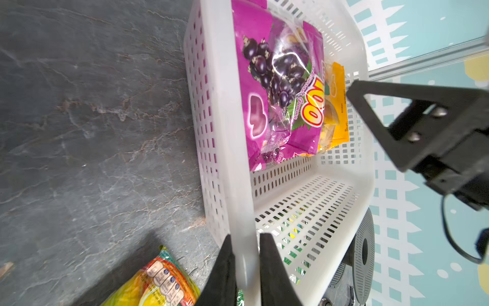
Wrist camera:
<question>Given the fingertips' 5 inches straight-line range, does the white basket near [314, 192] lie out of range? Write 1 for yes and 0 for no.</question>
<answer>1</answer>
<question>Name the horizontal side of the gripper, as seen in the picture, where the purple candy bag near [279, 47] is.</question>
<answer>right</answer>
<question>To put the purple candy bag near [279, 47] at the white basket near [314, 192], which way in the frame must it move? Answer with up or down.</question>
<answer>down</answer>
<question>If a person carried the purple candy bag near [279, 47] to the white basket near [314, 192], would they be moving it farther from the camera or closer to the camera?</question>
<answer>farther</answer>
